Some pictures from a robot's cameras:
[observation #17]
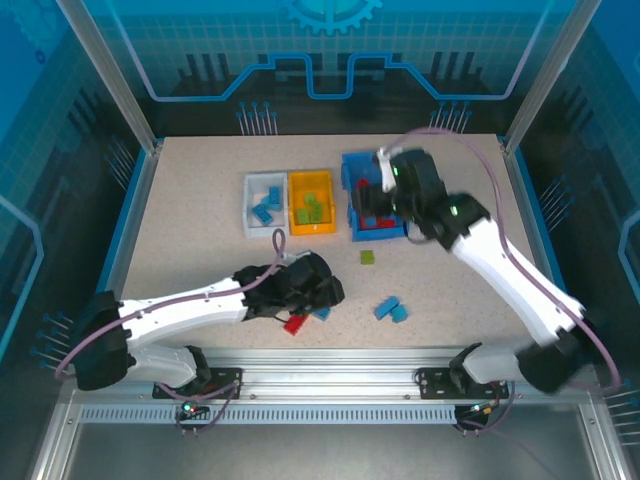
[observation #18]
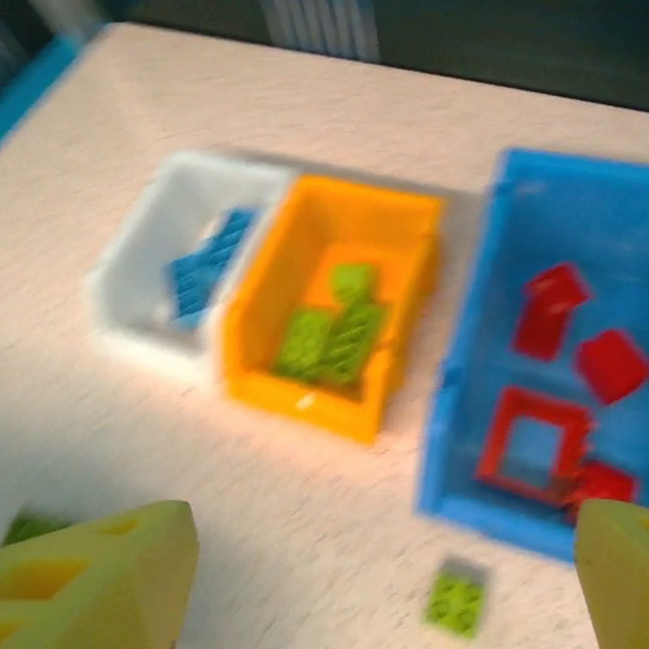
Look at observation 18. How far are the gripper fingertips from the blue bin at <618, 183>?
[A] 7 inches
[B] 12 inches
[B] 12 inches
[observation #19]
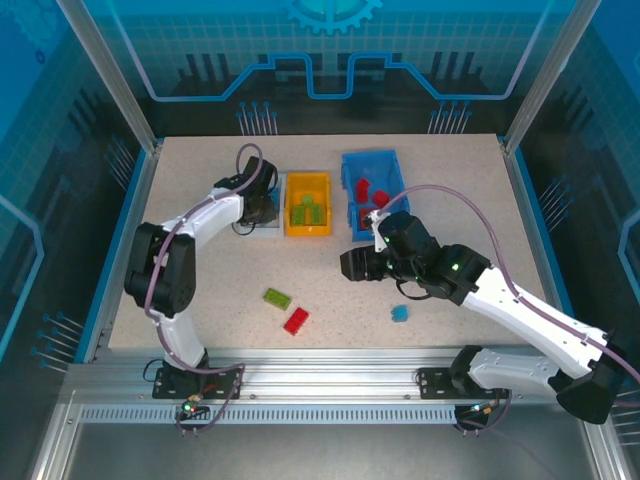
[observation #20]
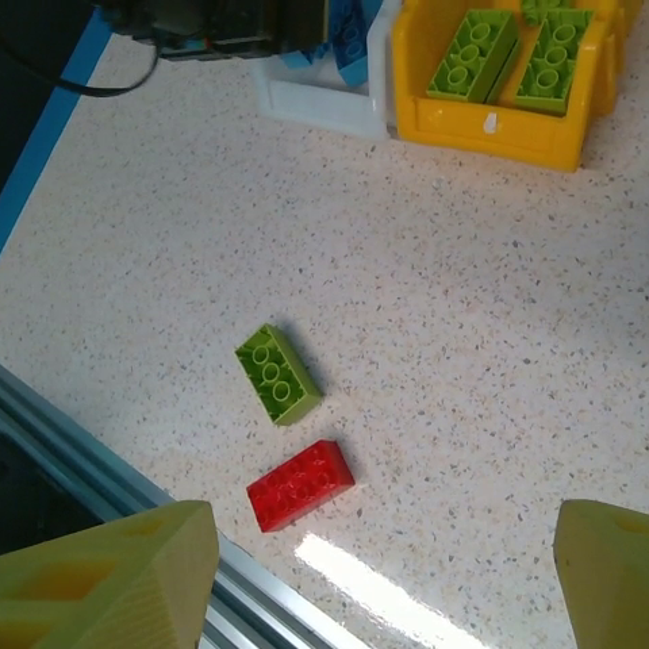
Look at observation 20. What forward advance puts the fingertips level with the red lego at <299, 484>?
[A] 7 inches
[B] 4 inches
[A] 7 inches
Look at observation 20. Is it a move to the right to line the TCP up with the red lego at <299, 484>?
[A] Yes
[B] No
[B] No
